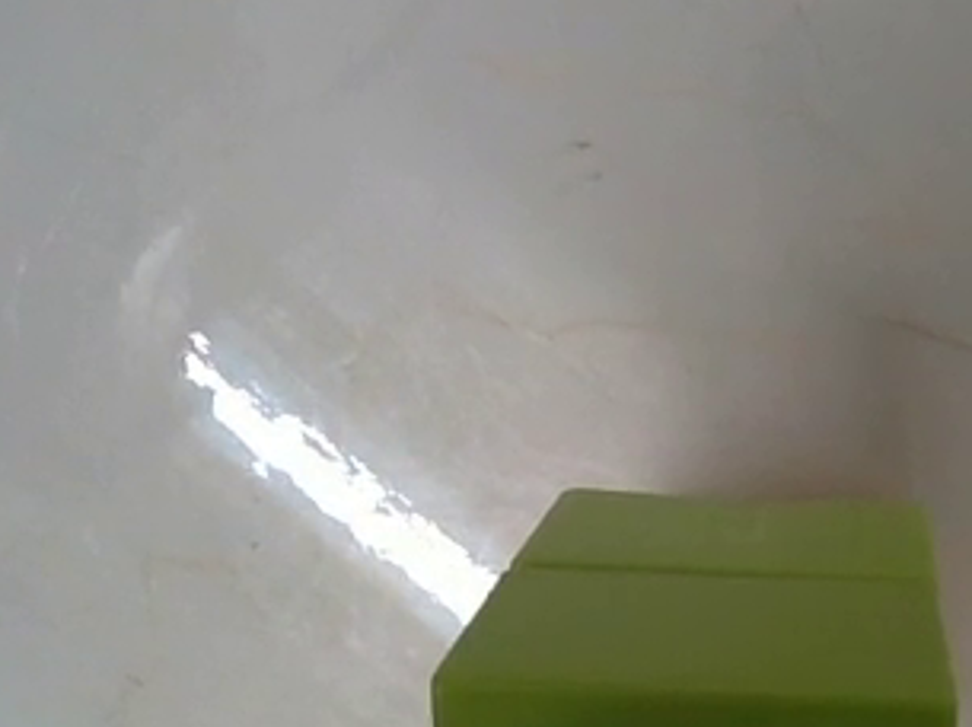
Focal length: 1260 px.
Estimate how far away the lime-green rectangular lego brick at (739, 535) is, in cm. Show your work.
Physical size ≈ 3.3 cm
Opposite edges: (541, 528), (929, 543)
Apparent size = sqrt((929 - 541)^2 + (543 - 528)^2) = 388 px
Depth = focal length * physical size / apparent size = 1260 * 3.3 / 388 = 10.7 cm
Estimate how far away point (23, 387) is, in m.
0.159
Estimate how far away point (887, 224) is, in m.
0.136
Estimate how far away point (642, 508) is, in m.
0.115
